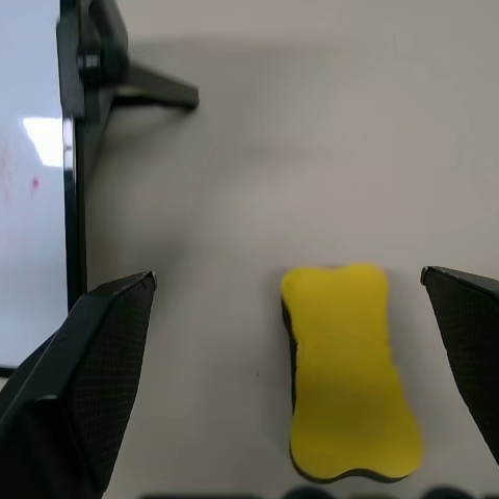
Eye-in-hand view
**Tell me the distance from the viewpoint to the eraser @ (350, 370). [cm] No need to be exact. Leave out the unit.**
14

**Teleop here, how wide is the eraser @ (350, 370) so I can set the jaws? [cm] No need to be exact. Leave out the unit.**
4

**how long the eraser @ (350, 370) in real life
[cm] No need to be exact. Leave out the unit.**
7

